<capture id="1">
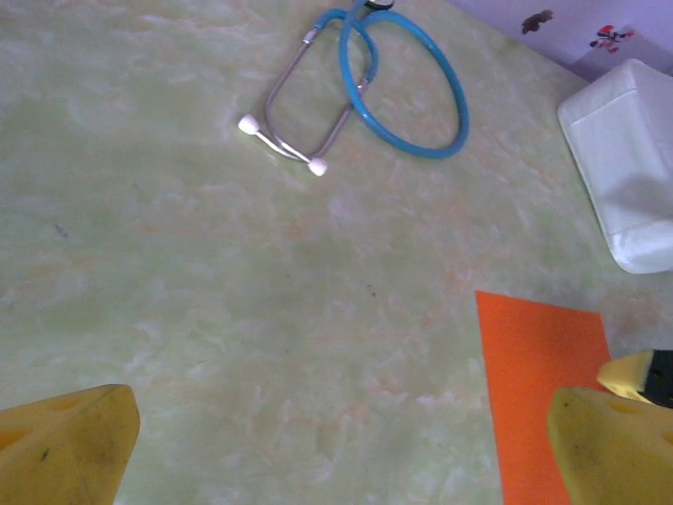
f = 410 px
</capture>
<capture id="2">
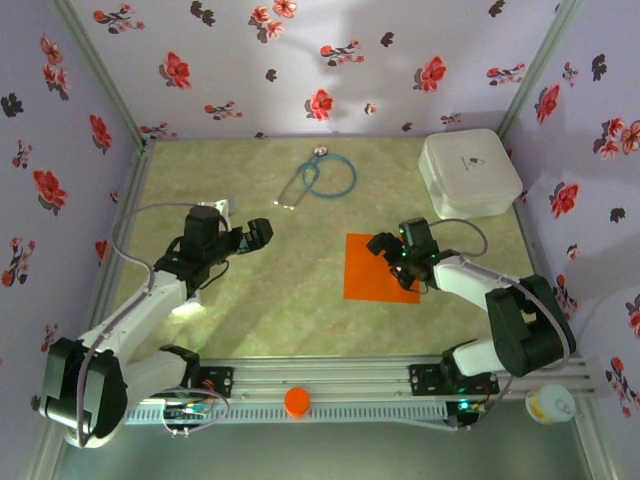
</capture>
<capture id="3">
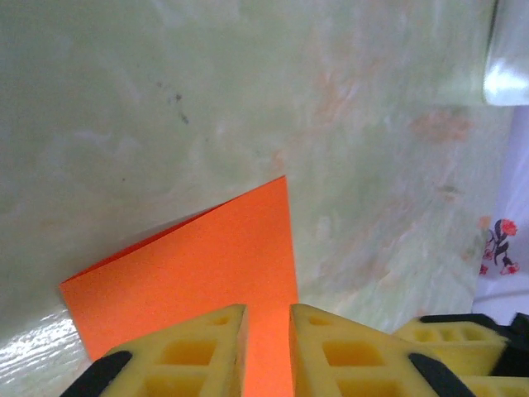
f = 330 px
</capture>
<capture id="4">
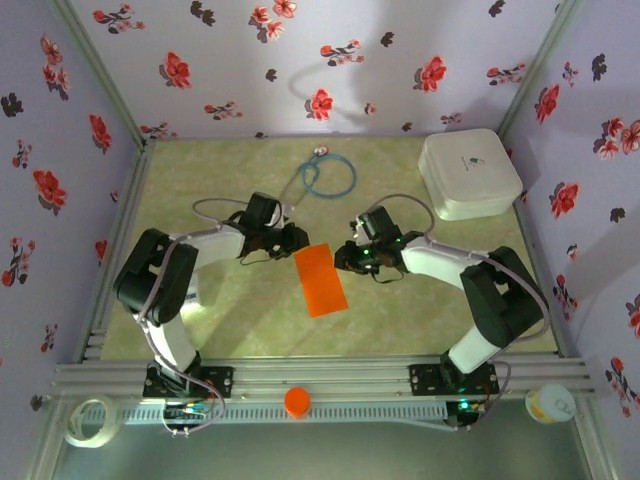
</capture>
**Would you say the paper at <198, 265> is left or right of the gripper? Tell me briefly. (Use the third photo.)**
I'd say left.

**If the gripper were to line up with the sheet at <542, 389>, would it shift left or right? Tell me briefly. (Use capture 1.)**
The sheet at <542, 389>? right.

